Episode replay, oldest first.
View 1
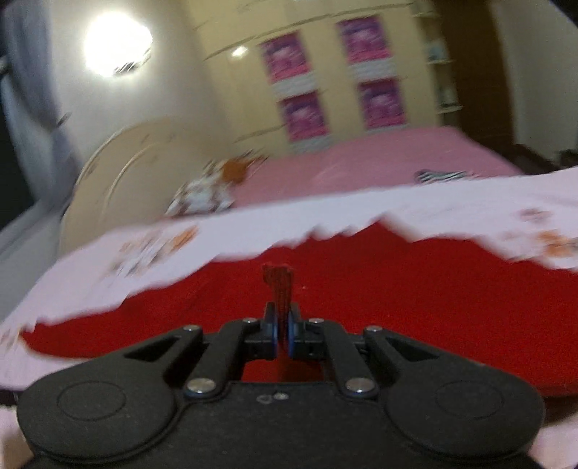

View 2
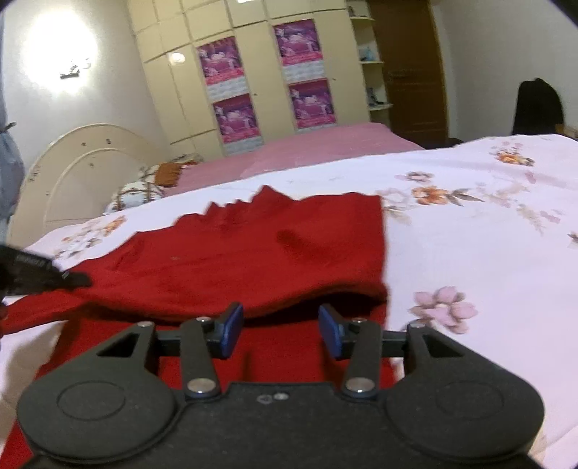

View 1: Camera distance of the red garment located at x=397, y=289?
About 24 centimeters from the camera.
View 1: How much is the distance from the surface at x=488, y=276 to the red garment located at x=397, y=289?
Looks like 10 centimeters.
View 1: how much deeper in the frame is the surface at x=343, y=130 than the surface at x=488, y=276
The surface at x=343, y=130 is farther by 211 centimeters.
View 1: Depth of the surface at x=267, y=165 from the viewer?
Around 206 centimeters.
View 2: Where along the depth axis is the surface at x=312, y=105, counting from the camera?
It's about 230 centimeters away.
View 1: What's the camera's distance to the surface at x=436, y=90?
Close to 214 centimeters.
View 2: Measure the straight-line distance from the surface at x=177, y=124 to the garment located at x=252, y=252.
That's roughly 265 centimeters.
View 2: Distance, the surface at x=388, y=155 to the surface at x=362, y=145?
Somewhere around 97 centimeters.
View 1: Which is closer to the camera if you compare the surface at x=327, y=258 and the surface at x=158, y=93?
The nearer one is the surface at x=327, y=258.
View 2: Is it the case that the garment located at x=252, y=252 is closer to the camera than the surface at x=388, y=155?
Yes
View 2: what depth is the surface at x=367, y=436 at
4 centimeters from the camera.
